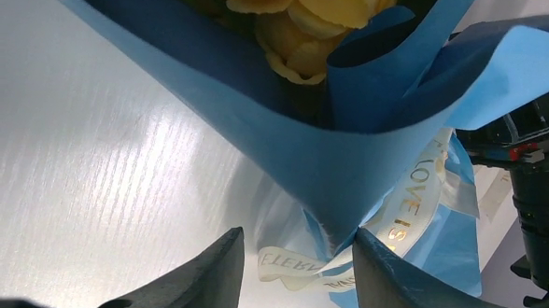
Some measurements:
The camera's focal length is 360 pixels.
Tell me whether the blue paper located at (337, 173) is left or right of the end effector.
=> Right
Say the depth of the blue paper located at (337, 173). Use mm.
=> 109 millimeters
